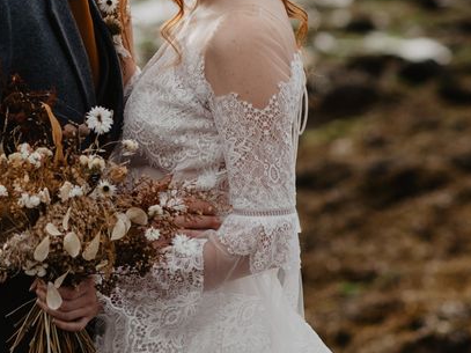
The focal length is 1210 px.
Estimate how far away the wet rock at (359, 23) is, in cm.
1374.2
